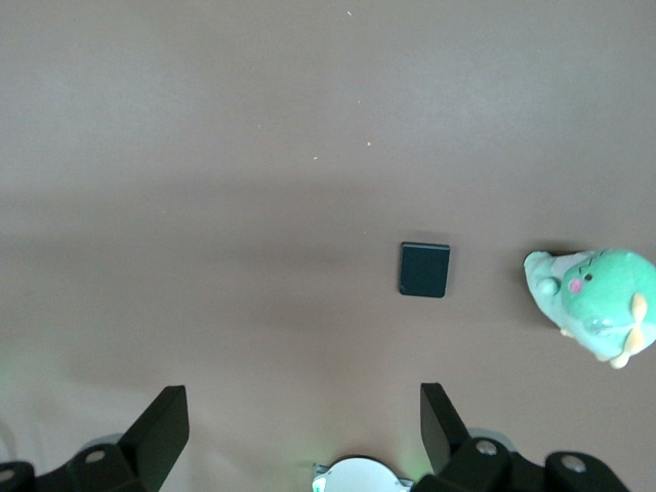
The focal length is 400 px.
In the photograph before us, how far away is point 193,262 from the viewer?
2.251 ft

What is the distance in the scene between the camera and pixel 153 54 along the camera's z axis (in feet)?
1.977

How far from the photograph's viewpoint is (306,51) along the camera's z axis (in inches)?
22.29

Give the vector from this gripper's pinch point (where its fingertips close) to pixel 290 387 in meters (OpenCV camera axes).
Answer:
(-0.062, 0.197, 0.560)

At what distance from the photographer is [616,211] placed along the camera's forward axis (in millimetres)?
556

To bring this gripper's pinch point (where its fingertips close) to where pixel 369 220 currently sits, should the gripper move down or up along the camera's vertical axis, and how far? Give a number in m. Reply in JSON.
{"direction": "up", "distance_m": 0.101}

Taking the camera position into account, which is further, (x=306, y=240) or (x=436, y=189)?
(x=306, y=240)

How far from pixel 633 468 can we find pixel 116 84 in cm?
105.3

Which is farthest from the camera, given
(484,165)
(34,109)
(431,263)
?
(34,109)

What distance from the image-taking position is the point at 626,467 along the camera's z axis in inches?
25.91

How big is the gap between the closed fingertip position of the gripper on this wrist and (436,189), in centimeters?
48.0

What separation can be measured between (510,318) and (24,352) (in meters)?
0.934

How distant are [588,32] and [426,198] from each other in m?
0.291

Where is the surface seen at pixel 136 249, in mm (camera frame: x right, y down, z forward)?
(-342, 3, 697)

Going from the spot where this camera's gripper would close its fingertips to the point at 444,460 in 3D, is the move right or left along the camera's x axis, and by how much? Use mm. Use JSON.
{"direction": "right", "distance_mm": 45}

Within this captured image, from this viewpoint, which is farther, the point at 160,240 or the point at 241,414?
the point at 241,414

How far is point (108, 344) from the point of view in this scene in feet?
2.508

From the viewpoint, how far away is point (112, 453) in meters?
0.106

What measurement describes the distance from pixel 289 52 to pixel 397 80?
160 millimetres

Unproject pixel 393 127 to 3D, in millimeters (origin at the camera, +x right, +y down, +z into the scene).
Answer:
(91, -174, 575)

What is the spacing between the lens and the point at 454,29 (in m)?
0.528

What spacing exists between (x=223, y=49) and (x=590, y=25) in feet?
1.633

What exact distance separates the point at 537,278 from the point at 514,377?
0.207 m

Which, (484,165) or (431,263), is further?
(431,263)

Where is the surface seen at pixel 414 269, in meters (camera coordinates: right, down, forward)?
(0.130, 0.033, 0.614)

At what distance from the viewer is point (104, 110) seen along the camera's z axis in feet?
2.095

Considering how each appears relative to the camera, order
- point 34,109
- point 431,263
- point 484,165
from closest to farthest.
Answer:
point 484,165, point 431,263, point 34,109
